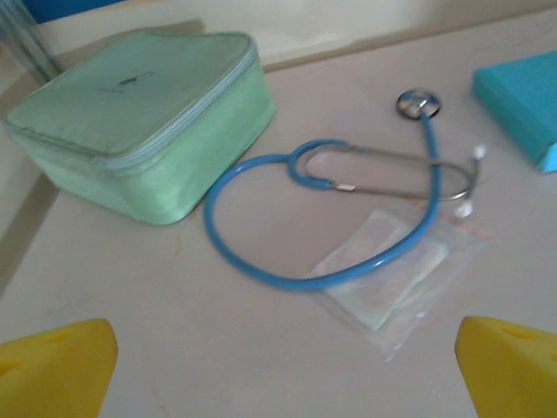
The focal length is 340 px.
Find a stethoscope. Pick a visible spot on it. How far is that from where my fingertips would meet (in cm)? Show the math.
Where the fingertips would meet: pixel (284, 335), depth ≈ 9.4 cm
Stethoscope: pixel (419, 104), depth ≈ 36.9 cm
Forward = object depth − fingertip depth = 36.9 − 9.4 = 27.5 cm
Right of the fingertips ≈ 15.0 cm
Down from the fingertips ≈ -14.8 cm
Total distance = √(forward² + right² + down²) = √(27.5² + 15.0² + (-14.8)²) = 34.6 cm
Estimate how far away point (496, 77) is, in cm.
34.2
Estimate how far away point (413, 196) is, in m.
0.303
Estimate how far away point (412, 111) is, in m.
0.367
